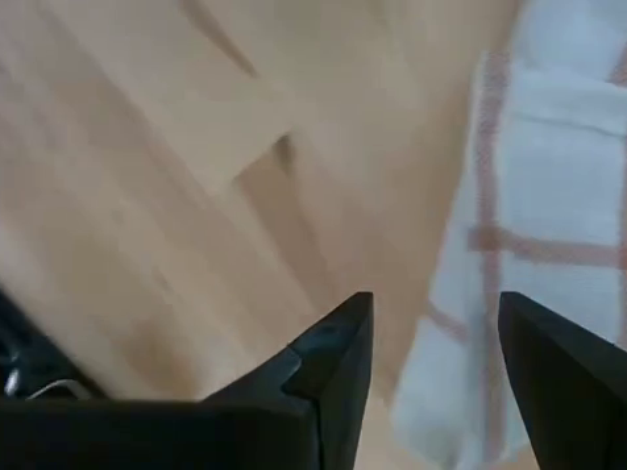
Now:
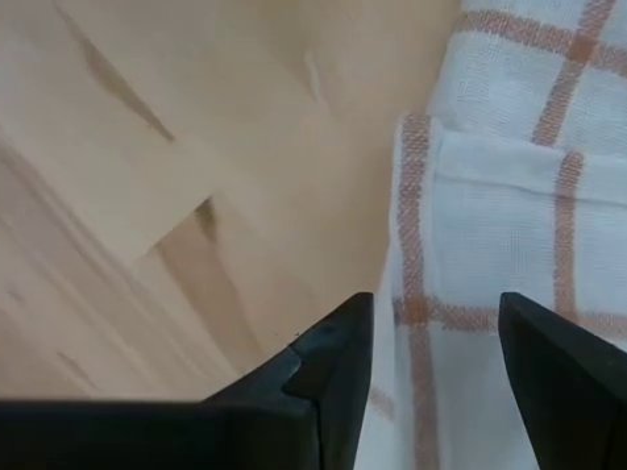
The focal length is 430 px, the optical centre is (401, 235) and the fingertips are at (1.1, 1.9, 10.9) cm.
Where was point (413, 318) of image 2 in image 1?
[485, 246]
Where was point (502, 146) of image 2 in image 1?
[579, 87]
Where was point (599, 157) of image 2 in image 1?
out of view
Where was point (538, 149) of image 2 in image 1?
[613, 91]
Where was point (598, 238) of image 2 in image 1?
out of view
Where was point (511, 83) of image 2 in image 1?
[593, 21]
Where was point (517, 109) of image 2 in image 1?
[597, 48]
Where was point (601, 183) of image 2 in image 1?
out of view
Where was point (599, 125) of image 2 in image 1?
out of view
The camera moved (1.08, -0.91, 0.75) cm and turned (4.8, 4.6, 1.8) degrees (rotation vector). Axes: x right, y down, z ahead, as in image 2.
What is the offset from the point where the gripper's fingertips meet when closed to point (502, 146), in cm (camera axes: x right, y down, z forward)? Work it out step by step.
Same point in image 1: (579, 87)
Lens distortion: small
Without the rotation = (579, 87) rotated by (-4.8, -4.6, -1.8) degrees = (532, 125)
Shift in x = 532 - 502 = 30 px
Pixels from centre = 532 - 401 = 131 px
Depth = (focal length * move right - pixels from centre * move ahead) / shift = (430 * 1.08 - 131 * 0.75) / 30 = (464.4 - 98.25) / 30 = 366.15 / 30 = 12.2 cm
Right of the camera = (x - centre x) * depth / focal length = (502 - 401) * 12.2 / 430 = 2.9 cm
Down from the camera = (y - centre y) * depth / focal length = (146 - 235) * 12.2 / 430 = -2.5 cm
Offset = (right, down, depth) - fingertips = (2.9, -2.5, 12.2) - (1.1, 1.9, 10.9) = (1.8, -4.4, 1.3) cm
Would the fingertips close on that exact spot? no
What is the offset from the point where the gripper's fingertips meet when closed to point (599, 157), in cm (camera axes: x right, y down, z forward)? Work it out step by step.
Same point in image 1: out of view, so can't triangulate
Depth by eye ≈ 12.6 cm
Right of the camera = (x - centre x) * depth / focal length = (599 - 401) * 12.6 / 430 = 5.8 cm
Down from the camera = (y - centre y) * depth / focal length = (157 - 235) * 12.6 / 430 = -2.3 cm
Offset = (right, down, depth) - fingertips = (5.8, -2.3, 12.6) - (1.1, 1.9, 10.9) = (4.7, -4.2, 1.7) cm
Would the fingertips close on that exact spot? no
